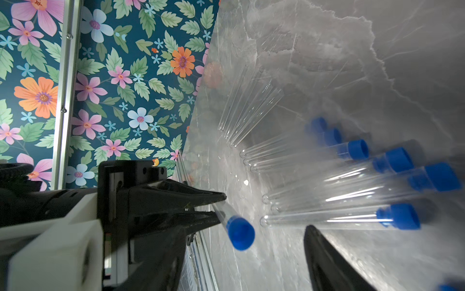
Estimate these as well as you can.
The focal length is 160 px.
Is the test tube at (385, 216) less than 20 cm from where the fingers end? Yes
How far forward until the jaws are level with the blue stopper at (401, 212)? 1.4 cm
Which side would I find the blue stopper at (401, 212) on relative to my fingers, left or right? Right
